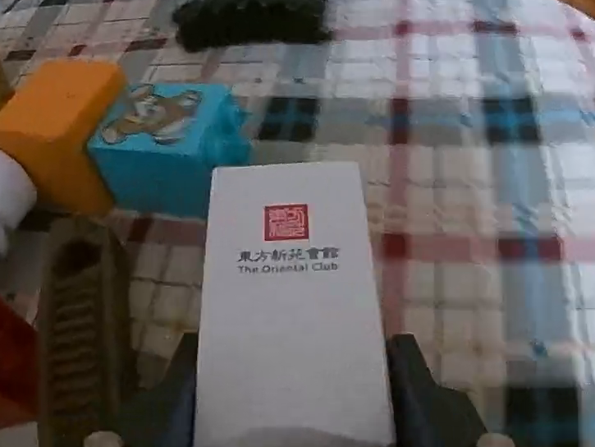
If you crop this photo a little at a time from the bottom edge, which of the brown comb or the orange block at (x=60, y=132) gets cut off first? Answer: The brown comb.
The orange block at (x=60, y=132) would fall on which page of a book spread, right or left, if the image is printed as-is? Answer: Left.
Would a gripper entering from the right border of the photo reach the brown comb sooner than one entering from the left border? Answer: No.
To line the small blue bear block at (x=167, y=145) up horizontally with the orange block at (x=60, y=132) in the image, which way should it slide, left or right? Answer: Left.
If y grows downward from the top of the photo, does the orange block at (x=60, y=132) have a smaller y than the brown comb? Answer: Yes.
